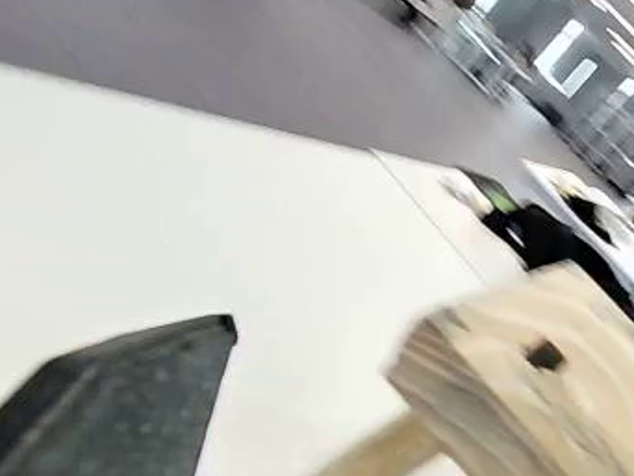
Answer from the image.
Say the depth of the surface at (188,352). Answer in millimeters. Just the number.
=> 87
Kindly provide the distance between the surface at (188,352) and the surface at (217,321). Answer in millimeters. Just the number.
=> 13
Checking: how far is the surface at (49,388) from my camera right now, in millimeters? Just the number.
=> 67
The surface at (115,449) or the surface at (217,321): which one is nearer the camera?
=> surface at (115,449)
